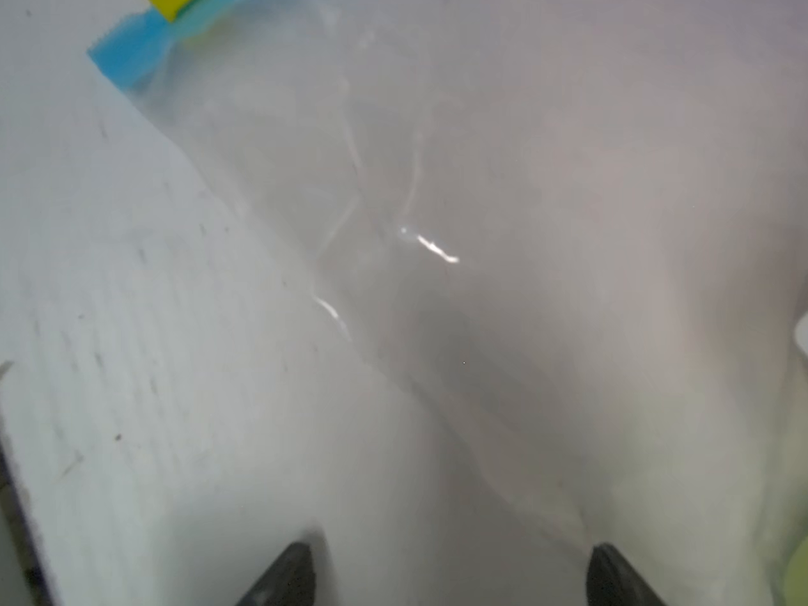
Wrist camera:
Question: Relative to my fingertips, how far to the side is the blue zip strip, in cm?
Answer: 6.6 centimetres left.

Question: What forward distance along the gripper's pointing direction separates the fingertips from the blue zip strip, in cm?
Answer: Around 4.4 centimetres.

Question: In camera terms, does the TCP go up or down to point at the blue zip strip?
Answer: Up.

